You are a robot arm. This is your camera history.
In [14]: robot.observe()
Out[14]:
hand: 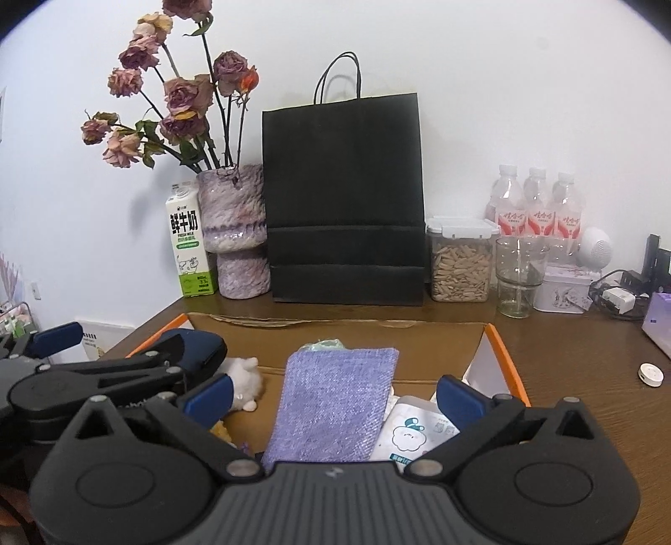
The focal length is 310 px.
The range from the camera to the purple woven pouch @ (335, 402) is twenty-three centimetres.
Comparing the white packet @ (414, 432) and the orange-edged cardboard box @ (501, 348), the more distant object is the orange-edged cardboard box.
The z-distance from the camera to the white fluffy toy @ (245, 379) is twenty-eight centimetres.
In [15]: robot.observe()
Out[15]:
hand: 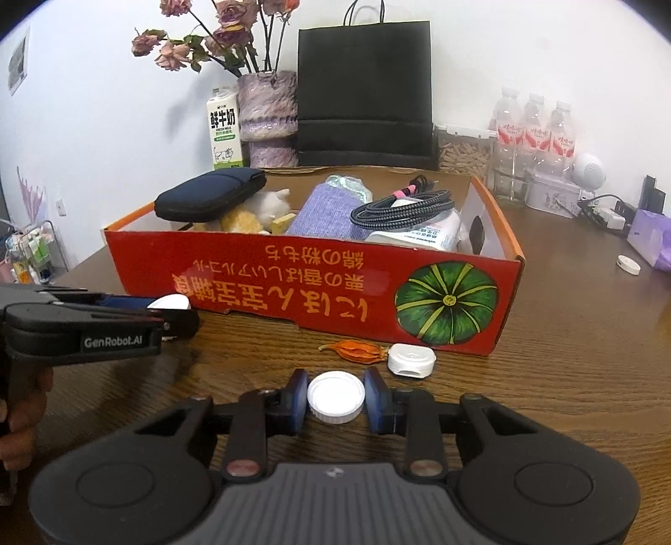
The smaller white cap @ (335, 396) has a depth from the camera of thirteen centimetres.
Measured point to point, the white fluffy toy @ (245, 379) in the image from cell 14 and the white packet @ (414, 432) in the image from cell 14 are seventeen centimetres apart.
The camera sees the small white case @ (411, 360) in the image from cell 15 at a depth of seventeen centimetres.
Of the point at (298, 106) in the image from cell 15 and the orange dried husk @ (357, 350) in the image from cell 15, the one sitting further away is the point at (298, 106) in the image from cell 15.
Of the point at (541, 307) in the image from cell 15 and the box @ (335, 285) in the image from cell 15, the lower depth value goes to the box @ (335, 285) in the image from cell 15.
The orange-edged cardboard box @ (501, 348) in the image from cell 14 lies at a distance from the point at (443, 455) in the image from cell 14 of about twenty centimetres.
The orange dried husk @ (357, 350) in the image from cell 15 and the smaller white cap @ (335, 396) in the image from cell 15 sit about six centimetres from each other.
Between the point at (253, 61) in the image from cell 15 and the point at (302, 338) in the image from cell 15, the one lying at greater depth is the point at (253, 61) in the image from cell 15.
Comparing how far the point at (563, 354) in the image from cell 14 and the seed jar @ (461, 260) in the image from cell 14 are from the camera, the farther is the seed jar @ (461, 260) in the image from cell 14.
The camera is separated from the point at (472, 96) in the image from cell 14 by forty-four centimetres.
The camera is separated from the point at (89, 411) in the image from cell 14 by six centimetres.
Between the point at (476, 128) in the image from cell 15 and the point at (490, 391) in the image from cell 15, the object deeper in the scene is the point at (476, 128) in the image from cell 15.
